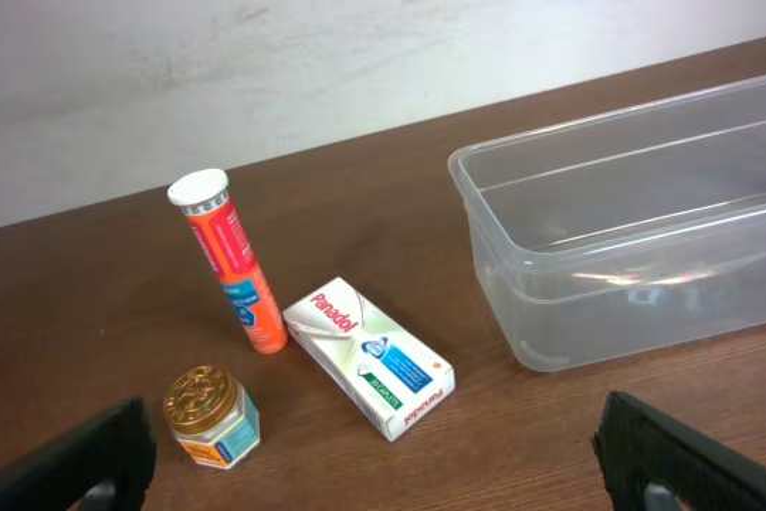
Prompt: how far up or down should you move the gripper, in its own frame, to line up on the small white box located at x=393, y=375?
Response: 10.7 centimeters down

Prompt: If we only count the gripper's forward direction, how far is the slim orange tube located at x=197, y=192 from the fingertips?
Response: 17.5 centimeters

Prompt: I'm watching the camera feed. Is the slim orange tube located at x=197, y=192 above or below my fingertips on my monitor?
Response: above

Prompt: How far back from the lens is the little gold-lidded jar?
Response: 24.3 centimeters

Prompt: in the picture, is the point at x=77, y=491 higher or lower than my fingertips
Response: lower

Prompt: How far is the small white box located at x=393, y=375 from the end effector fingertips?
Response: 17.6 centimeters

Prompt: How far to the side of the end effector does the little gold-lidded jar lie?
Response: 8.9 centimeters left

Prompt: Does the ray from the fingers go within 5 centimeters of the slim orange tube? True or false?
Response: false

